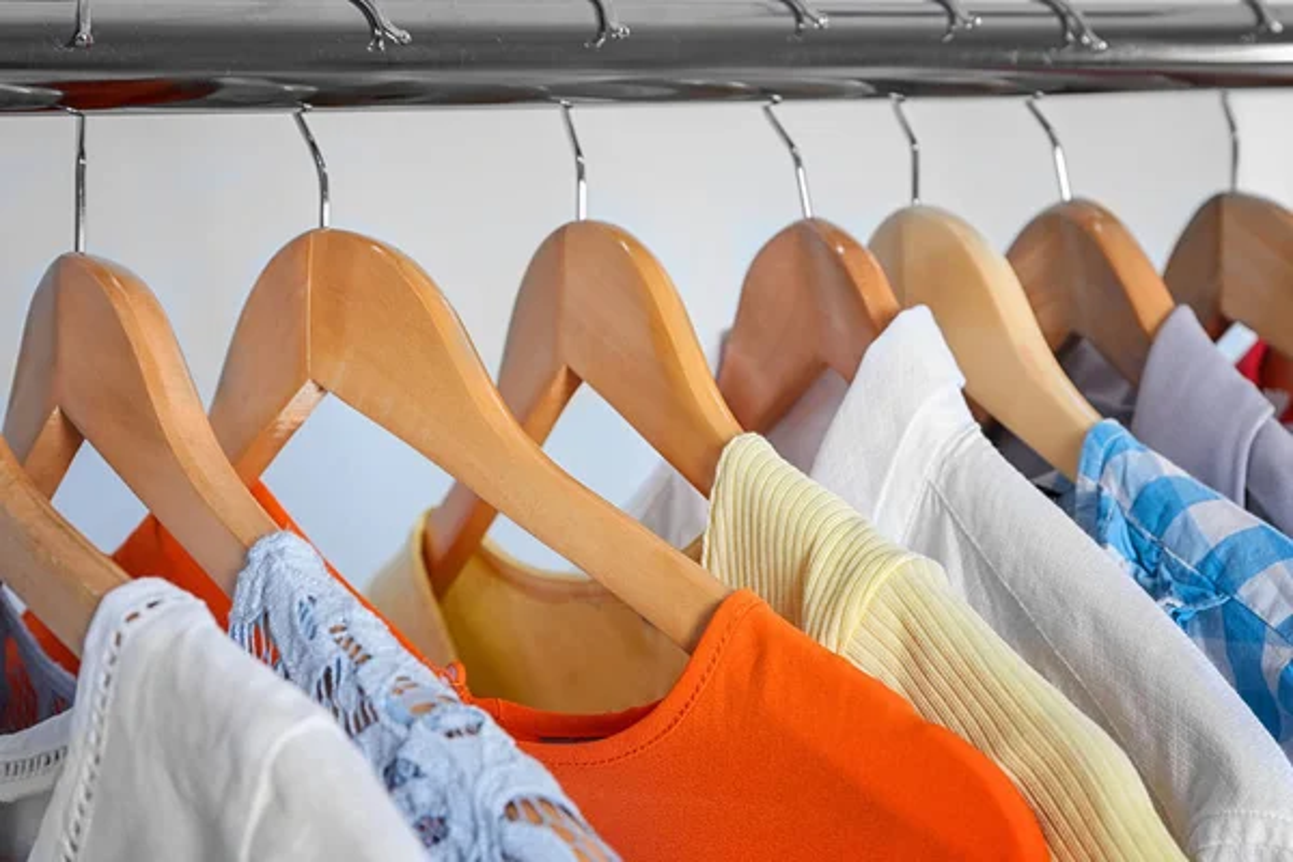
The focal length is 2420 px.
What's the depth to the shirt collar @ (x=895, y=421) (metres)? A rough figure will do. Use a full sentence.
The shirt collar @ (x=895, y=421) lies at roughly 0.94 meters from the camera.
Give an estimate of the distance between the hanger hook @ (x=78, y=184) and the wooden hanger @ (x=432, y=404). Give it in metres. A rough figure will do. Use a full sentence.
Taking depth into account, the hanger hook @ (x=78, y=184) and the wooden hanger @ (x=432, y=404) are 0.16 meters apart.
